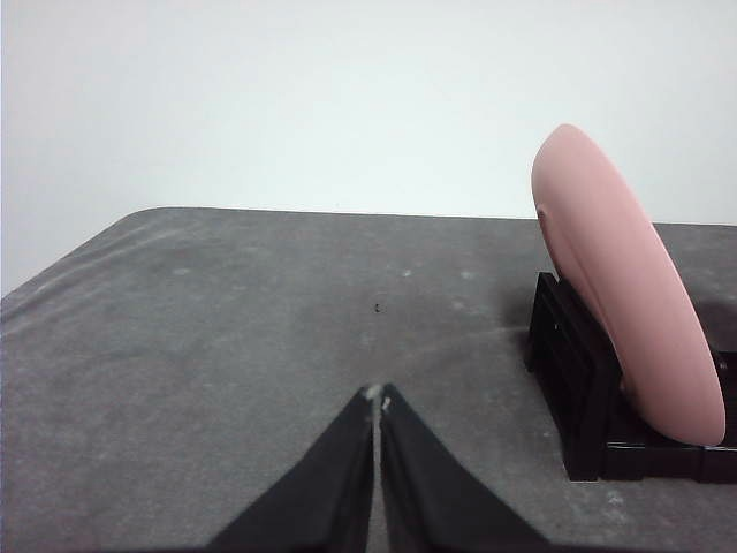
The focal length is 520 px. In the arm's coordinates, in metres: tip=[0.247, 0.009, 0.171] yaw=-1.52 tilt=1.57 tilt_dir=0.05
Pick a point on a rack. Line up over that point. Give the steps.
Rack: at (599, 398)
Where the gripper would land: below the picture
Offset right in the picture ~ 0.119 m
Offset up in the picture ~ 0.135 m
Picture right, in the arm's axes = (cos(yaw), sin(yaw)) = (cos(-1.52), sin(-1.52)) = (0.051, -0.999)
Picture up, in the arm's axes = (-sin(yaw), cos(yaw)) = (0.999, 0.051)
Move = offset right * picture right + offset up * picture up = 0.119 * (0.051, -0.999) + 0.135 * (0.999, 0.051) = (0.141, -0.112) m
New position = tip + move = (0.247, 0.009) + (0.141, -0.112) = (0.388, -0.103) m
Length of the move = sqrt(0.141**2 + (-0.112)**2) = 0.180 m
Already lined up (within 0.02 m)? 0.180 >= 0.02, so no
